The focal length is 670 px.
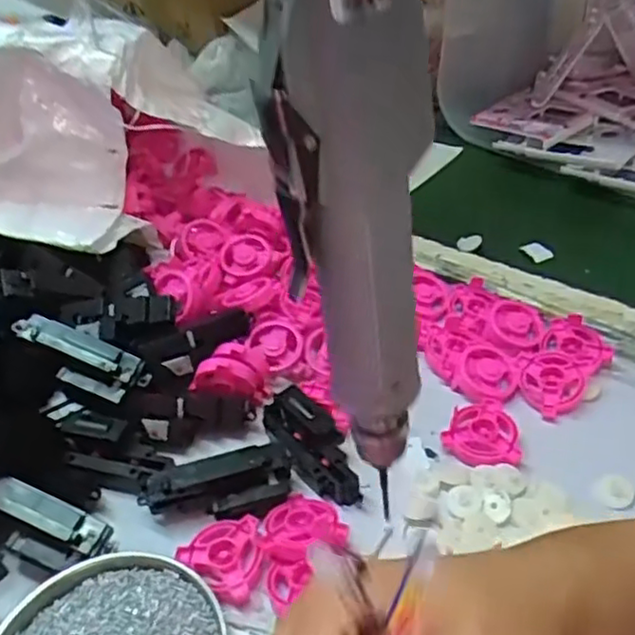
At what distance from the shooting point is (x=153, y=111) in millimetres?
583

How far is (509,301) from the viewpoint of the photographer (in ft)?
1.903

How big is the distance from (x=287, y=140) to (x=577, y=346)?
1.378 ft

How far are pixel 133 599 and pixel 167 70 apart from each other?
454 mm

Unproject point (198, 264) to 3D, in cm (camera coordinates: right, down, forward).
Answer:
(-11.1, -4.9, 62.3)

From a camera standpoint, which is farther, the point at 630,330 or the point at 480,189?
the point at 480,189

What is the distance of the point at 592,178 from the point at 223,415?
47.8 centimetres

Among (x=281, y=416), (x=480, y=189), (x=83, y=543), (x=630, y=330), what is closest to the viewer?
(x=83, y=543)

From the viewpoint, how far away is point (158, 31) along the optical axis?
108.1 cm

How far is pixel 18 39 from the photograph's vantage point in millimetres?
516

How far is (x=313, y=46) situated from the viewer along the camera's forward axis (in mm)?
177

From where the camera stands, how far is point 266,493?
17.65 inches

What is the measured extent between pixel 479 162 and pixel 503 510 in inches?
19.47

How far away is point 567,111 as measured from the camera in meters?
0.808

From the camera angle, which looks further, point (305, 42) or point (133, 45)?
point (133, 45)

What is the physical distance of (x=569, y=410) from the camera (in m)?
0.502

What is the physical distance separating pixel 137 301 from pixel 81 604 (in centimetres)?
23.5

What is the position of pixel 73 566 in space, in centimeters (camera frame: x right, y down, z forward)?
(-15.0, 15.3, 41.0)

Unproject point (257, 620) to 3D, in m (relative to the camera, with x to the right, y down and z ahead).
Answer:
(-0.036, 0.182, 0.400)

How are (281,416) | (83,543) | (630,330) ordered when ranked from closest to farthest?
(83,543) < (281,416) < (630,330)

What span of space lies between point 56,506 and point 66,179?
12.80 inches

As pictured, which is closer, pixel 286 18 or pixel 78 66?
pixel 286 18

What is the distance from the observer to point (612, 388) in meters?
0.519
